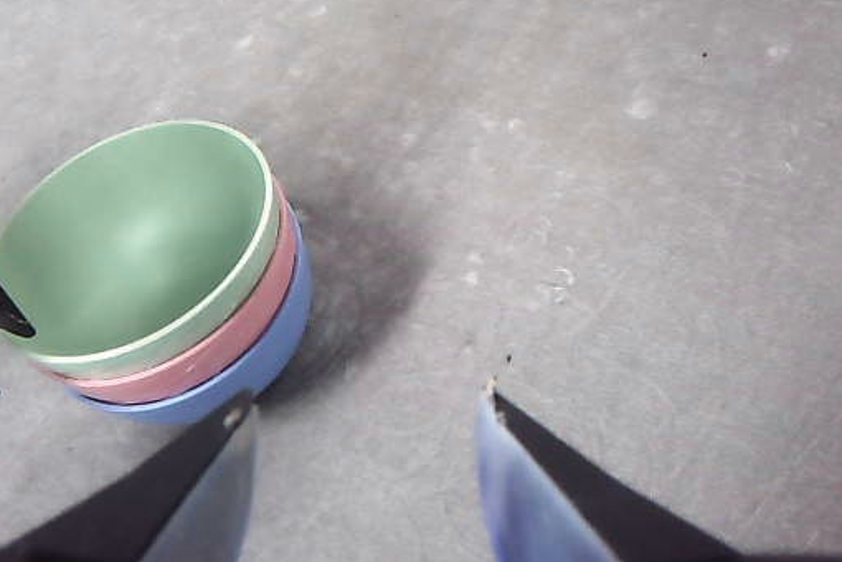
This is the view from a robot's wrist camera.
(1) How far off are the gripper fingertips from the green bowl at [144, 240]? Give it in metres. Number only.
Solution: 0.337
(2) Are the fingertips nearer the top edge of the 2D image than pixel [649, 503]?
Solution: yes
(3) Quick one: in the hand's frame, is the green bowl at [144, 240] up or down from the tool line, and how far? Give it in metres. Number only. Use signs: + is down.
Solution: 0.074
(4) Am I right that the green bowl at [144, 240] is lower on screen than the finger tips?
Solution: no
